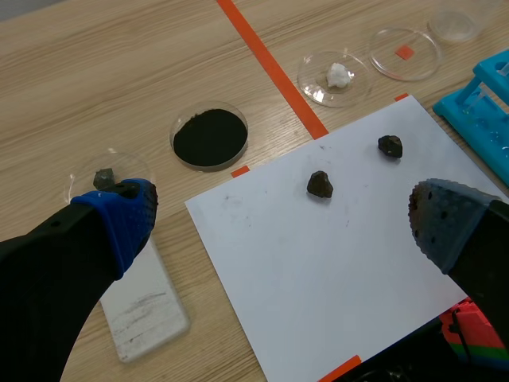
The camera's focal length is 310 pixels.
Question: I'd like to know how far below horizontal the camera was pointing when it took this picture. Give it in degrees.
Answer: 65 deg

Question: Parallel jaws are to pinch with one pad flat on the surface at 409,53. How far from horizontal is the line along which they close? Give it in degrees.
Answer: 90 deg

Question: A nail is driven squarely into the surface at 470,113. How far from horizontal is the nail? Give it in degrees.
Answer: 86 deg

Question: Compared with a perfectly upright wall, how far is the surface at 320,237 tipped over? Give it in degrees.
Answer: 90 deg

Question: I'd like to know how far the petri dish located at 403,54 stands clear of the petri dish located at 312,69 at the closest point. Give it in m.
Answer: 0.01 meters

